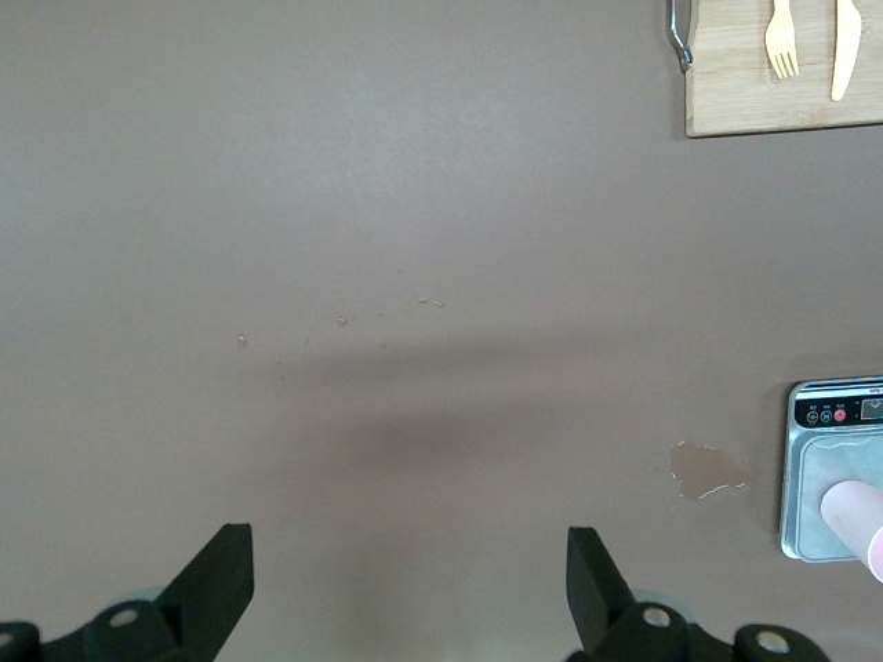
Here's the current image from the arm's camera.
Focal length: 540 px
* **the small brown puddle measured width:** 5 cm
* **depth reading for the grey kitchen scale:** 55 cm
